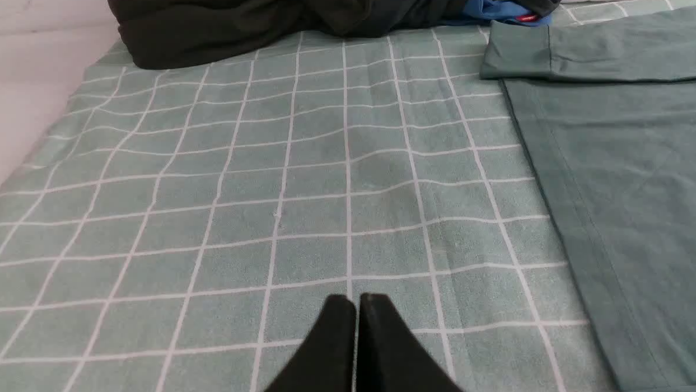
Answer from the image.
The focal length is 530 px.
Operator: How much distance lies between the surface at (61, 58) and the surface at (395, 216), point to point in inches?
Robot: Around 21.7 inches
Operator: I want to know how far the surface at (616, 129) is from the camera. Report lengths in inches.
Robot: Around 15.1 inches
Operator: closest to cam between the surface at (438, 381) and the surface at (40, 2)?
Robot: The surface at (438, 381)
Operator: What distance separates the surface at (61, 58) from the camera in inches?
Robot: Around 26.5 inches
Operator: how much farther is the surface at (327, 103) compared to the surface at (395, 216)
Report lengths in inches.
Robot: Around 5.0 inches
